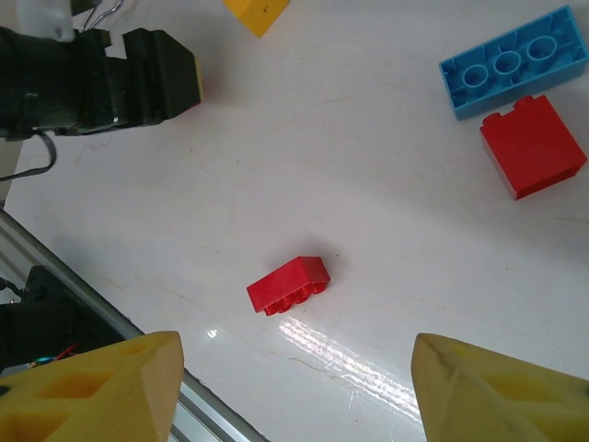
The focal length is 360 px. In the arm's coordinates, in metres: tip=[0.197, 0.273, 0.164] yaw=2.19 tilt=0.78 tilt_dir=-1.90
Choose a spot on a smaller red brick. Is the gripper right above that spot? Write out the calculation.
Smaller red brick: at (288, 284)
Where the gripper would land: (416, 306)
Gap right in the picture ≈ -0.075 m
Gap up in the picture ≈ 0.013 m
Picture right, in the arm's axes = (cos(yaw), sin(yaw)) = (cos(2.19), sin(2.19)) = (-0.580, 0.814)
Picture up, in the arm's axes = (-sin(yaw), cos(yaw)) = (-0.814, -0.580)
Move = gap right * picture right + gap up * picture up = -0.075 * (-0.580, 0.814) + 0.013 * (-0.814, -0.580) = (0.033, -0.069) m
New position = tip + move = (0.197, 0.273) + (0.033, -0.069) = (0.230, 0.204) m
Length of the move = sqrt(0.033^2 + (-0.069)^2) = 0.076 m
Lined up (within 0.02 m)? 0.076 >= 0.02, so no
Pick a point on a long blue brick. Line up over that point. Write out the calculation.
Long blue brick: at (513, 63)
Where the gripper would land: (416, 306)
Gap right in the picture ≈ 0.060 m
Gap up in the picture ≈ 0.134 m
Picture right, in the arm's axes = (cos(yaw), sin(yaw)) = (cos(2.19), sin(2.19)) = (-0.580, 0.814)
Picture up, in the arm's axes = (-sin(yaw), cos(yaw)) = (-0.814, -0.580)
Move = gap right * picture right + gap up * picture up = 0.060 * (-0.580, 0.814) + 0.134 * (-0.814, -0.580) = (-0.144, -0.029) m
New position = tip + move = (0.197, 0.273) + (-0.144, -0.029) = (0.053, 0.244) m
Length of the move = sqrt((-0.144)^2 + (-0.029)^2) = 0.147 m
Lined up to begin with (within 0.02 m)? 0.147 >= 0.02, so no
